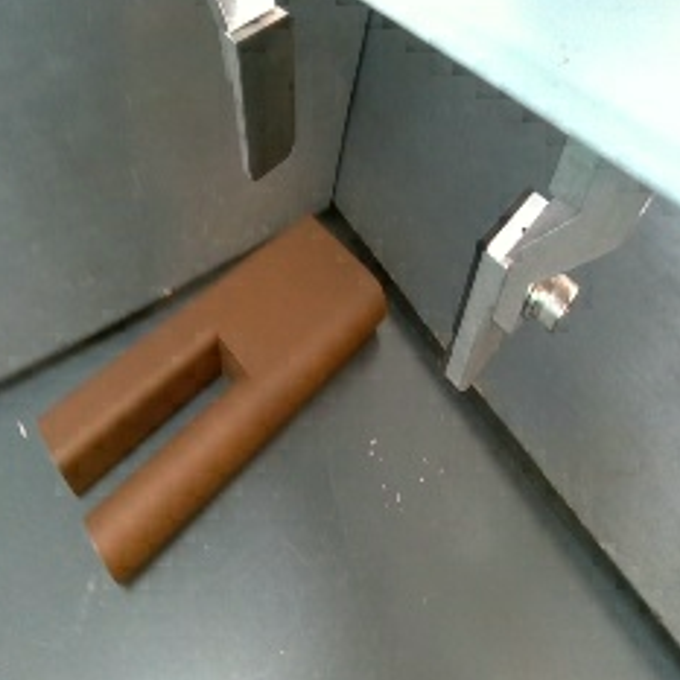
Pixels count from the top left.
Operator: Given the point at [307, 445] and the point at [410, 646], return the one farther from the camera.
Robot: The point at [307, 445]
Operator: What is the distance between the camera and the point at [191, 313]? (Unit: inches) A rough figure will do. Don't use digits.
Robot: Eight inches
Operator: Now find how far the point at [27, 415] is from the point at [652, 453]. (Unit: inches) A rough figure will do. Don't use digits.
Robot: Eleven inches
Operator: how about the point at [652, 453], is it farther than 14 inches from the camera
Robot: No
Operator: need distance the point at [307, 445] to the point at [410, 646]
(Unit: inches) A rough figure will do. Don't use digits.
Robot: Three inches
Operator: Where along the depth axis is the point at [27, 415], counting from the camera? (Unit: inches) A rough figure will do. Don't use digits.
Robot: Eight inches
Operator: distance camera the point at [278, 389]
(Unit: inches) A rough figure will do. Don't use digits.
Robot: Eight inches
